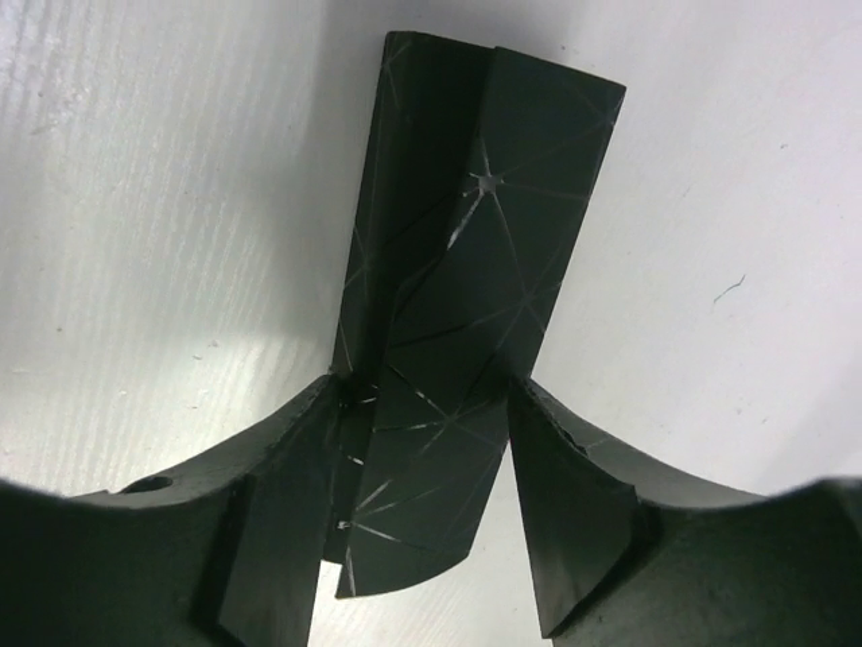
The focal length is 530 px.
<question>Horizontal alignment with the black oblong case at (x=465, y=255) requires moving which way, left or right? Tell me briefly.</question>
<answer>Right, judging by the image.</answer>
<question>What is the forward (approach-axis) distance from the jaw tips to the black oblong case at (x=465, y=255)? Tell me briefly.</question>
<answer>1.2 centimeters forward.</answer>
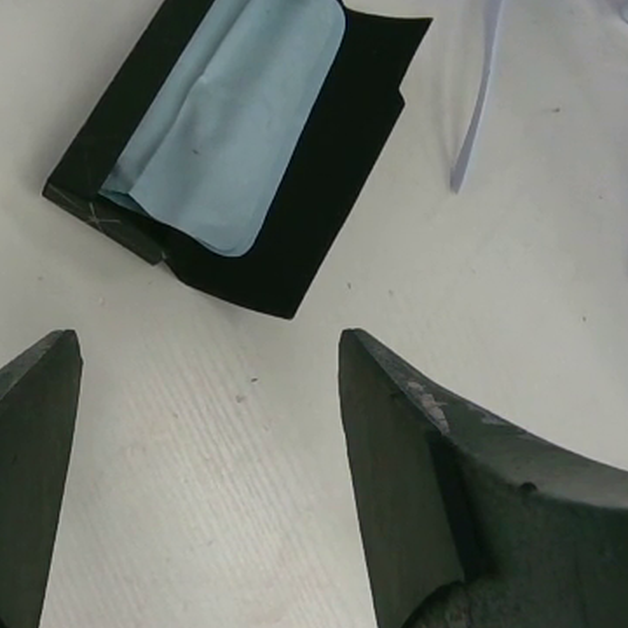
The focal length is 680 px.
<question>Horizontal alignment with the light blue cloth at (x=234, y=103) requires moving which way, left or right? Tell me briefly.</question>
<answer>Right, judging by the image.</answer>
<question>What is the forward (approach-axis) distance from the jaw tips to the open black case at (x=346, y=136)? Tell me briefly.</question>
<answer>13.9 centimeters forward.</answer>
